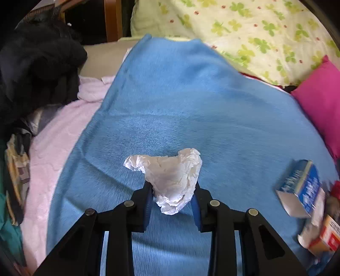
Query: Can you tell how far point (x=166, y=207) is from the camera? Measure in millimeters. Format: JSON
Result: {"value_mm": 97}
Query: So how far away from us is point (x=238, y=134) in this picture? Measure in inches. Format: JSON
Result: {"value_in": 7.2}
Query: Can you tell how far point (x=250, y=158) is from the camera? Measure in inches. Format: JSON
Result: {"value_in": 6.2}
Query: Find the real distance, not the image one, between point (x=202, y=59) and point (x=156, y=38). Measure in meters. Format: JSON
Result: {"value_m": 0.150}
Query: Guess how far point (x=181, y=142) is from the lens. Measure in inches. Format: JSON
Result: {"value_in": 6.7}
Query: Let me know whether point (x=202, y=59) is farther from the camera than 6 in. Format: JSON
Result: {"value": true}
